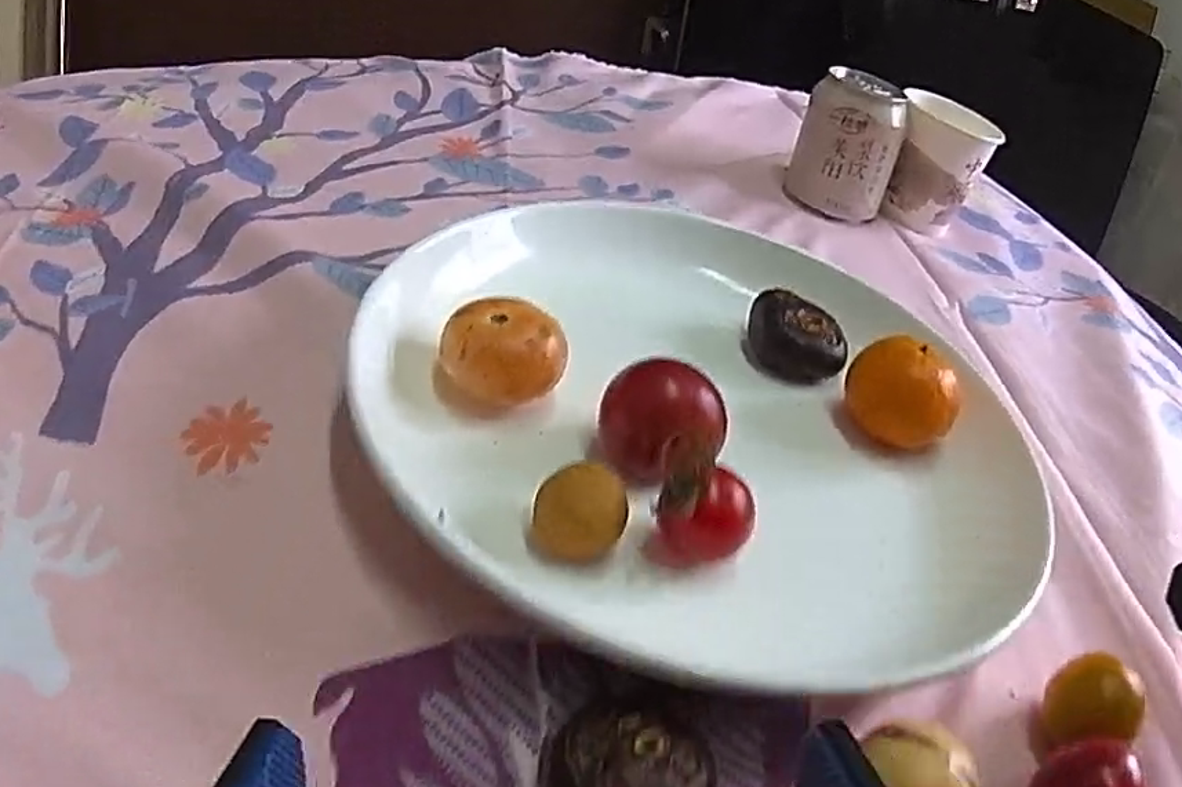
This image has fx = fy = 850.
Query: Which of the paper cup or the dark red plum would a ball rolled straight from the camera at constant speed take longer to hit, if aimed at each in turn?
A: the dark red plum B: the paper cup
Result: B
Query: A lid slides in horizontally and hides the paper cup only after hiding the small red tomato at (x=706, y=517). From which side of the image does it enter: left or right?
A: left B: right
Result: A
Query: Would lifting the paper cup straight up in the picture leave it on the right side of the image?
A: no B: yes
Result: B
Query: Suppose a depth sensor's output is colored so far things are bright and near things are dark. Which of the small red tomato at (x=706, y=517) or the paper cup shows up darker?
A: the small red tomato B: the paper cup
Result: A
